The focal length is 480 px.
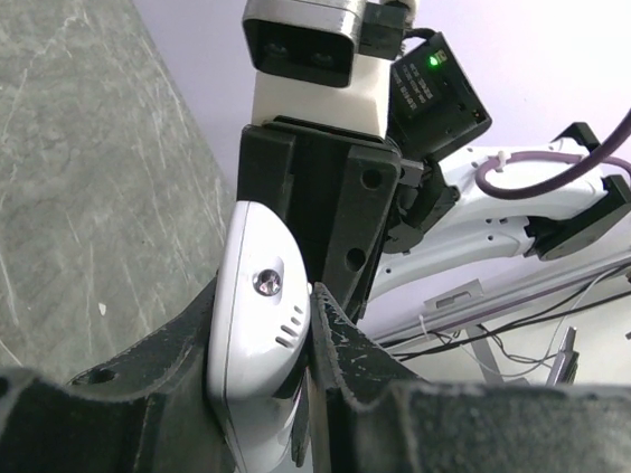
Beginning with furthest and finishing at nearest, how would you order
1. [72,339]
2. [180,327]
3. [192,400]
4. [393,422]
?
1. [72,339]
2. [180,327]
3. [192,400]
4. [393,422]

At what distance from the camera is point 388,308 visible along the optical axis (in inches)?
34.34

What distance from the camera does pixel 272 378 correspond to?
9.8 cm

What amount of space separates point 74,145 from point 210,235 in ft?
0.765

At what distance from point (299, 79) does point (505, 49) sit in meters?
0.622

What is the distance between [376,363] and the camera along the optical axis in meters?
0.087

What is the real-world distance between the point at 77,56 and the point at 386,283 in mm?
390

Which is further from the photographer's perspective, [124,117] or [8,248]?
[124,117]

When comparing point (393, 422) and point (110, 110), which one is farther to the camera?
point (110, 110)

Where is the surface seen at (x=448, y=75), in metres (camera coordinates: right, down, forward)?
(0.069, -0.084, 0.253)

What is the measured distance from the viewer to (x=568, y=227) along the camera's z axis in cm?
47.0

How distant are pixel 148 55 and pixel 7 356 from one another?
50.5cm

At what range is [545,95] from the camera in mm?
737

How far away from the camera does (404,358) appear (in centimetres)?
83.1

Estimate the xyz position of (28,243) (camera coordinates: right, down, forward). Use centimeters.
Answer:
(-19.3, 0.5, 31.5)

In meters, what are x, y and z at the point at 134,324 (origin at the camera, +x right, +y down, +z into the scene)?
(-0.149, 0.073, 0.391)

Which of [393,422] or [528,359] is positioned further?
[528,359]

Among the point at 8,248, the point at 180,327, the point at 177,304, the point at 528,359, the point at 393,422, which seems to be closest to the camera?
the point at 393,422

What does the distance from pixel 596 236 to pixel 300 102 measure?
405 millimetres

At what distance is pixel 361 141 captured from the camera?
0.656ft

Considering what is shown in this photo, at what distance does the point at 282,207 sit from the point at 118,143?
34.5 cm

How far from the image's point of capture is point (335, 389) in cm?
7.1

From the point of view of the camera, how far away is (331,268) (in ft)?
0.643
